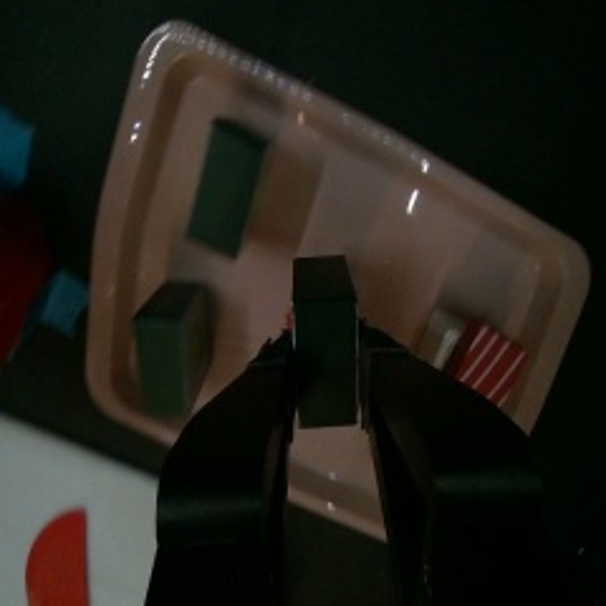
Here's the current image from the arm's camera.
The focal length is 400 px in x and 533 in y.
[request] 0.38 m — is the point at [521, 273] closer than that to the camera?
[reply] Yes.
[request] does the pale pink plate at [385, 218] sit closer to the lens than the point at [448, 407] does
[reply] No.
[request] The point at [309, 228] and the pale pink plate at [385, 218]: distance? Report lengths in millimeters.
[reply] 35 mm.
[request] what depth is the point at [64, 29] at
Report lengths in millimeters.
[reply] 169 mm.
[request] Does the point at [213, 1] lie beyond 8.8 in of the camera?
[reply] No.
